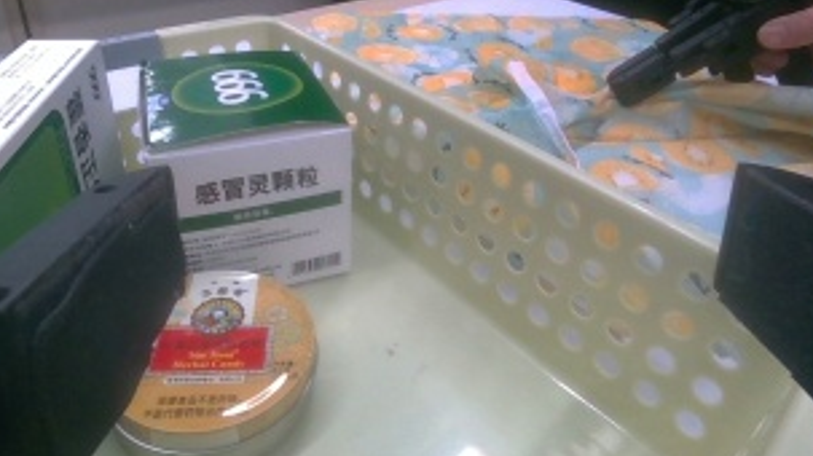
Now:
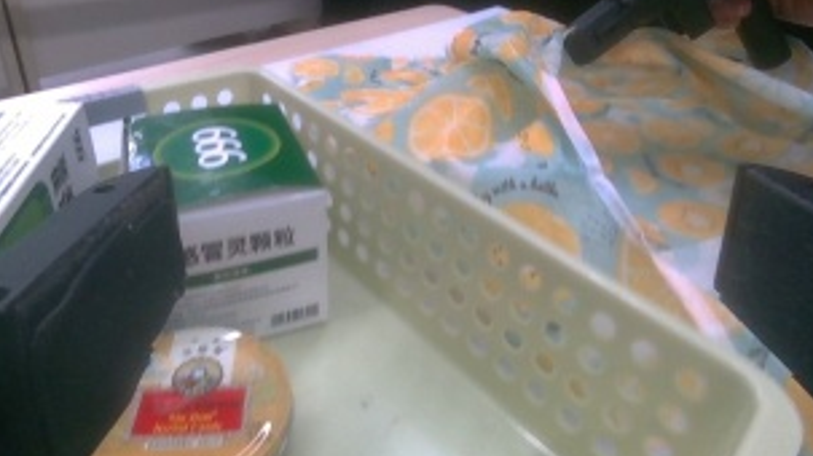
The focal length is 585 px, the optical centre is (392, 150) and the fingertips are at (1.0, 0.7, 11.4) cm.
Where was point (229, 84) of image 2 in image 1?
[247, 35]
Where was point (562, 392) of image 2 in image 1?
[599, 338]
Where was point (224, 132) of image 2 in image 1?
[243, 74]
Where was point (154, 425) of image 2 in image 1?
[173, 361]
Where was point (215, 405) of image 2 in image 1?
[236, 344]
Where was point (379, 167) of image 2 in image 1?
[405, 110]
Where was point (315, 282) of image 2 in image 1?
[338, 229]
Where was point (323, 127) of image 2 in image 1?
[345, 74]
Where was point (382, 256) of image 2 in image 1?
[407, 205]
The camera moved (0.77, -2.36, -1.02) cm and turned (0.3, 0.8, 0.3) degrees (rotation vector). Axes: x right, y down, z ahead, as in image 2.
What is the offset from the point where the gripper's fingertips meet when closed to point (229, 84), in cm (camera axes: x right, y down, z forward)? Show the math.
In image 1: (247, 35)
Lens distortion: small
Without the rotation = (247, 35) rotated by (-0.3, -0.8, -0.3) degrees = (238, 39)
Shift in y = 39 - 84 = -45 px
Pixels from centre = 39 - 150 = -111 px
Depth = (focal length * move down - pixels from centre * move ahead) / shift = (585 * (-2.36) - (-111) * (-1.02)) / (-45) = (-1380.6 - 113.22) / (-45) = -1493.82 / (-45) = 33.2 cm
Right of the camera = (x - centre x) * depth / focal length = (229 - 392) * 33.2 / 585 = -9.3 cm
Down from the camera = (y - centre y) * depth / focal length = (84 - 150) * 33.2 / 585 = -3.7 cm
Offset = (right, down, depth) - fingertips = (-9.3, -3.7, 33.2) - (1.0, 0.7, 11.4) = (-10.3, -4.4, 21.8) cm
Between the fingers? no
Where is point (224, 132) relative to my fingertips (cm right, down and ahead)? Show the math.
In image 1: (243, 74)
Lens distortion: small
Without the rotation = (243, 74) rotated by (-0.3, -0.8, -0.3) degrees = (234, 78)
Shift in y = 78 - 132 = -54 px
Pixels from centre = 78 - 150 = -72 px
Depth = (focal length * move down - pixels from centre * move ahead) / shift = (585 * (-2.36) - (-72) * (-1.02)) / (-54) = (-1380.6 - 73.44) / (-54) = -1454.04 / (-54) = 26.9 cm
Right of the camera = (x - centre x) * depth / focal length = (224 - 392) * 26.9 / 585 = -7.7 cm
Down from the camera = (y - centre y) * depth / focal length = (132 - 150) * 26.9 / 585 = -0.8 cm
Offset = (right, down, depth) - fingertips = (-7.7, -0.8, 26.9) - (1.0, 0.7, 11.4) = (-8.7, -1.5, 15.5) cm
Between the fingers? no
